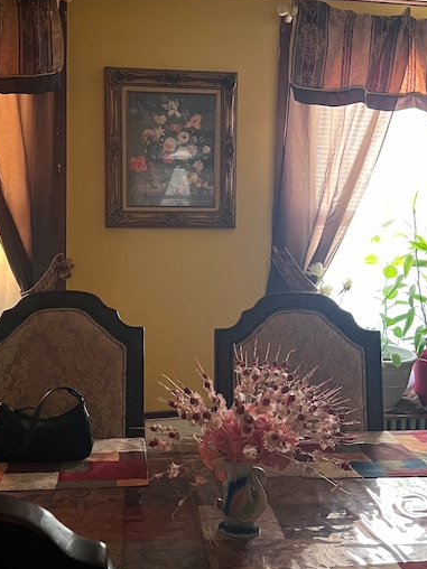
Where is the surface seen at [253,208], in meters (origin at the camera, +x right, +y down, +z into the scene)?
(0.19, -0.35, 3.42)

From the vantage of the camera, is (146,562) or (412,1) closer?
(146,562)

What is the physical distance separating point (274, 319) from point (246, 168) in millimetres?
1264

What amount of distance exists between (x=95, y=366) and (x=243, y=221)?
4.64 feet

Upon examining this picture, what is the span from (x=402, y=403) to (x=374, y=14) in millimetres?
1856

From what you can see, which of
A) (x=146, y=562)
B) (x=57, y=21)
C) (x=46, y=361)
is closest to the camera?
(x=146, y=562)

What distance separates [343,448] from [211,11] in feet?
7.06

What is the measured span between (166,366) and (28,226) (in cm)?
90

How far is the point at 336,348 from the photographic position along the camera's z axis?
230cm

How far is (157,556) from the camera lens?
4.48 ft

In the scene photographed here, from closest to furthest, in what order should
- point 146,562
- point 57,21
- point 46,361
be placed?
point 146,562, point 46,361, point 57,21

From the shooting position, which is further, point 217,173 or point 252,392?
point 217,173

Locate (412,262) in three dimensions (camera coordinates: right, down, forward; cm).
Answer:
(95, -11, 351)

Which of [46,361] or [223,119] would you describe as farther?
[223,119]

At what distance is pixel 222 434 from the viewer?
4.66ft

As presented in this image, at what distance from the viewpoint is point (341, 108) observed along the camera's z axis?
342 centimetres

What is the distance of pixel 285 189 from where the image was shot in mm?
3388

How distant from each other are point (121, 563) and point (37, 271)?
6.87 feet

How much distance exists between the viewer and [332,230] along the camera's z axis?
136 inches

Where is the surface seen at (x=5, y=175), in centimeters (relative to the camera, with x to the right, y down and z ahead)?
(-91, -48, 318)

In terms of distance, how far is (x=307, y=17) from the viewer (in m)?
3.27

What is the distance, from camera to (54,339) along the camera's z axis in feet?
7.20

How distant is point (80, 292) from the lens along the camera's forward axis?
7.39 ft
